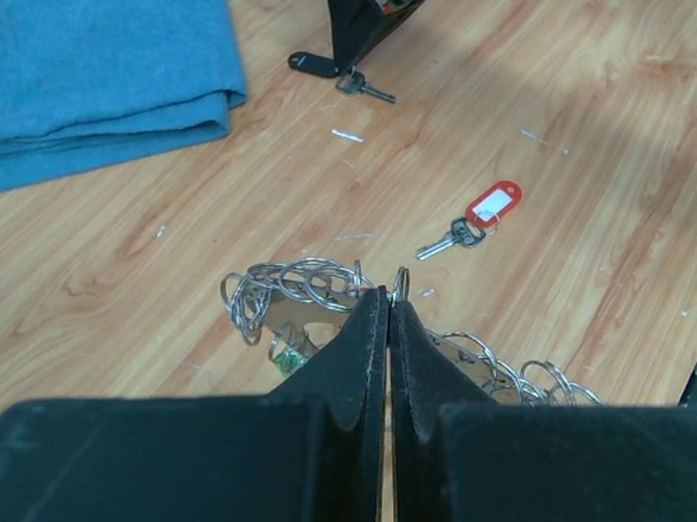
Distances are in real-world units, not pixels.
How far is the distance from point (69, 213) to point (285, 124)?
173mm

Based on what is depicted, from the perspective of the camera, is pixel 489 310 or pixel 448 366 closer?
pixel 448 366

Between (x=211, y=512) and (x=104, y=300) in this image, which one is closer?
(x=211, y=512)

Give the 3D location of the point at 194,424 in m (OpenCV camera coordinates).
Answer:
(-0.009, 0.010, 0.035)

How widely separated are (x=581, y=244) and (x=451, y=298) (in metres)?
0.10

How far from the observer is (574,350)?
347 mm

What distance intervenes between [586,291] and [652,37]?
0.26 metres

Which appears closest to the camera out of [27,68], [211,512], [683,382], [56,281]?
[211,512]

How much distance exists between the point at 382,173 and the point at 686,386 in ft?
0.82

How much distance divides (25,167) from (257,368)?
0.799 feet

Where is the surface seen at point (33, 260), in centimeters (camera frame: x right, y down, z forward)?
(-22.1, -0.1, 40.0)

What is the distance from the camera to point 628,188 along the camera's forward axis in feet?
1.30

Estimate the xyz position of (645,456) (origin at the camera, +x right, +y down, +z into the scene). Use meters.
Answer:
(0.018, 0.012, 0.032)

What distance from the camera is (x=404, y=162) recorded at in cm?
41.7

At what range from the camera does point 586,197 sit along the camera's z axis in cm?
39.4

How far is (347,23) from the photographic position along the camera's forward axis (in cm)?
41.9

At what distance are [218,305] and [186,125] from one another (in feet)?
0.47

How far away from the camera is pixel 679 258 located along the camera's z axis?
36.8 centimetres

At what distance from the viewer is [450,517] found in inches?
1.26

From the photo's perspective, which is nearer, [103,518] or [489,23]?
[103,518]

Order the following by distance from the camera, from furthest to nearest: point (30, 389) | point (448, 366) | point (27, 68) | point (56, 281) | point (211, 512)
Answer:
point (27, 68), point (56, 281), point (30, 389), point (448, 366), point (211, 512)

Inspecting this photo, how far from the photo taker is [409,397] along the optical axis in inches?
3.14

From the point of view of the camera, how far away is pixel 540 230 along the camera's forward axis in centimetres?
38.5
